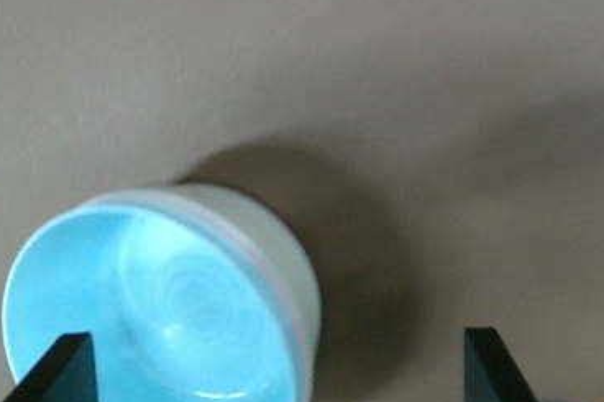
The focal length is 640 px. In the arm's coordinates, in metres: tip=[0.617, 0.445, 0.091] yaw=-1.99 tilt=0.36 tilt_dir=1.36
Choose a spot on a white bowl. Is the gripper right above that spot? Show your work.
White bowl: at (289, 271)
Going straight down, the gripper lands at: (373, 222)
Offset right in the picture ≈ -0.023 m
Offset up in the picture ≈ -0.010 m
Picture right, in the arm's axes = (cos(yaw), sin(yaw)) = (cos(-1.99), sin(-1.99)) = (-0.407, -0.913)
Picture up, in the arm's axes = (-sin(yaw), cos(yaw)) = (0.913, -0.407)
Move = offset right * picture right + offset up * picture up = -0.023 * (-0.407, -0.913) + (-0.010) * (0.913, -0.407) = (0.000, 0.025) m
Target = tip + move = (0.617, 0.445) + (0.000, 0.025) = (0.617, 0.470) m
Length of the move = sqrt(0.000^2 + 0.025^2) = 0.025 m
Lined up (within 0.02 m)? 0.025 >= 0.02, so no
